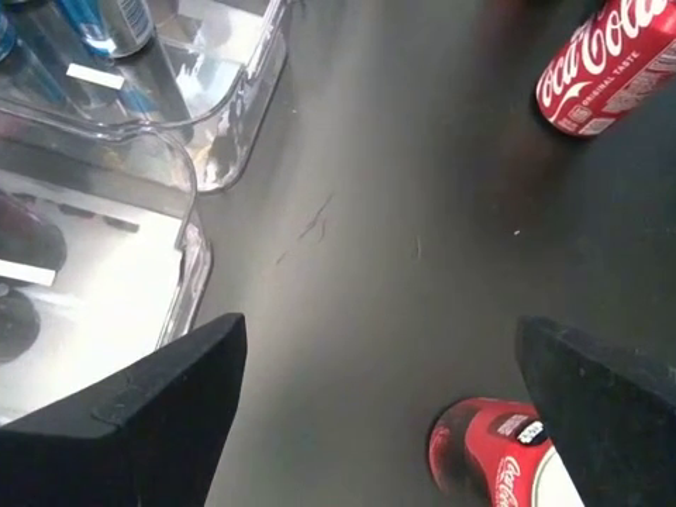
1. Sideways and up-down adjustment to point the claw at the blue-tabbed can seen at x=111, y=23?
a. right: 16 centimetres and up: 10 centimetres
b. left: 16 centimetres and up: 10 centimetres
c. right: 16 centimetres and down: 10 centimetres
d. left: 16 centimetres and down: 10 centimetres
b
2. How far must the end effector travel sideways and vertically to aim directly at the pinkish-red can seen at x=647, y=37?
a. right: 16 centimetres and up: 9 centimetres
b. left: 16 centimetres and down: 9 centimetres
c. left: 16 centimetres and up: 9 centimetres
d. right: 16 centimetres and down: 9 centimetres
a
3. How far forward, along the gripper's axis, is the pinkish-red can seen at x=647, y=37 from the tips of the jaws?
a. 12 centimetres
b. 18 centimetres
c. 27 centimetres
b
